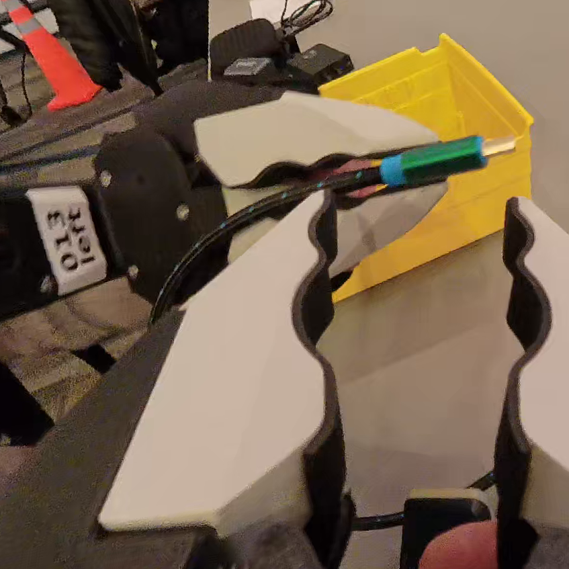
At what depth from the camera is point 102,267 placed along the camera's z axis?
0.253 metres

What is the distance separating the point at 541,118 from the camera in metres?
0.531

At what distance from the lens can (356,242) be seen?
0.603 ft

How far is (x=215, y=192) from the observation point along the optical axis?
0.740 ft

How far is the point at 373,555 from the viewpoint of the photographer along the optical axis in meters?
0.328

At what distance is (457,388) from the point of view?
371 mm

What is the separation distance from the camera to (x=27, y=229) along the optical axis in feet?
0.719

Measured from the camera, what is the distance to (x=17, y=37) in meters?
3.837

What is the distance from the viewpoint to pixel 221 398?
0.271 feet
